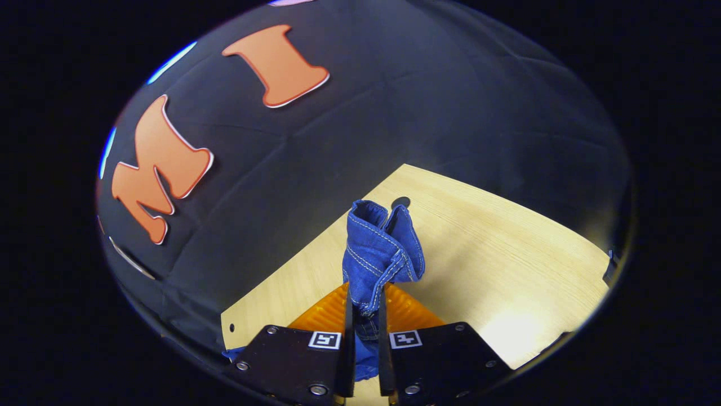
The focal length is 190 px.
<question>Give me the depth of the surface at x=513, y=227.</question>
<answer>around 9.0 inches</answer>
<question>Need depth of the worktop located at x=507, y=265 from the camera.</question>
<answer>around 7.7 inches</answer>
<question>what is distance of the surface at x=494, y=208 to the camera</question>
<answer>around 11.1 inches</answer>
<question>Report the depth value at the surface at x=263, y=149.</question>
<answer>around 13.1 inches</answer>
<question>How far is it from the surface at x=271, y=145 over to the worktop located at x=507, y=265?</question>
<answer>around 20.1 inches</answer>
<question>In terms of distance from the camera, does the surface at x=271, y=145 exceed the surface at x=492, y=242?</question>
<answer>yes</answer>
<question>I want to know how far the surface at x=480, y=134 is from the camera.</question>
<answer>around 16.8 inches</answer>
